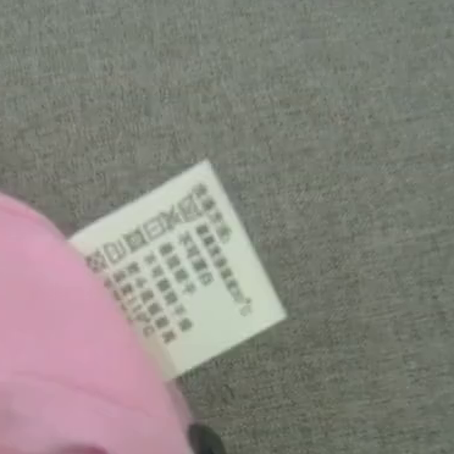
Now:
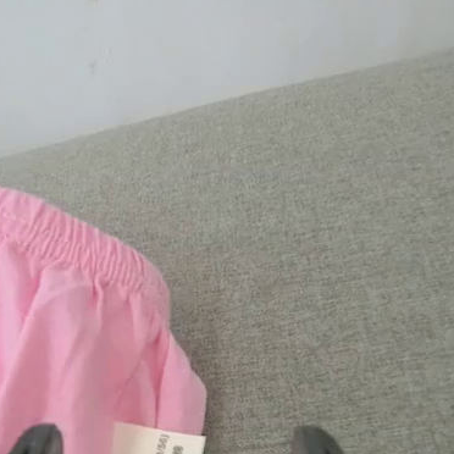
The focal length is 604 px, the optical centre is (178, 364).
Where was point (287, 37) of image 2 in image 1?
out of view
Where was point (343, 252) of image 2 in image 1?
[70, 15]
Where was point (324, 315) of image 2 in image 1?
[39, 92]
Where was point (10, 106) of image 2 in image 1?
out of view
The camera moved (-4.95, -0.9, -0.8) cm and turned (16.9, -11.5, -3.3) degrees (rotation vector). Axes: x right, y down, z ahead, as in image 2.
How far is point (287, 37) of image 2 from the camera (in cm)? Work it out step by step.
In image 1: out of view, so can't triangulate
Depth by eye ≈ 44.1 cm
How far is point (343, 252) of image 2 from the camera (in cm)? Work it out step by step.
In image 1: (70, 15)
Lens distortion: small
Corrected for the turn = (70, 15) rotated by (-16.9, 11.5, 3.3) degrees = (211, 225)
Parallax in x = 211 − 343 = -132 px
Pixels from centre = 211 − 178 = 33 px
Depth = (focal length × move right − pixels from centre × move ahead) ÷ parallax = (604 × (-4.95) − 33 × (-0.8)) ÷ (-132) = (-2989.8 − (-26.4)) ÷ (-132) = -2963.4 ÷ (-132) = 22.4 cm
